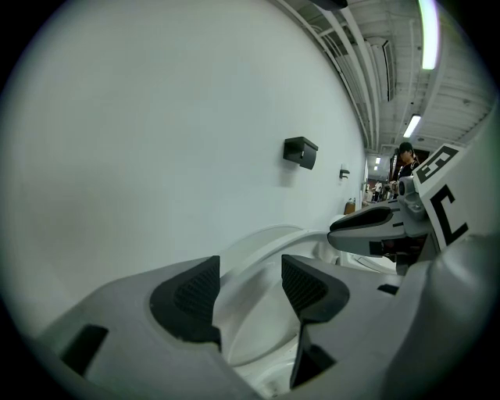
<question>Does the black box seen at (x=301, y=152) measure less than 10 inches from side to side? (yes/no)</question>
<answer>Yes</answer>
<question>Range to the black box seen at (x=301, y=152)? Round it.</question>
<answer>Approximately 49 centimetres</answer>
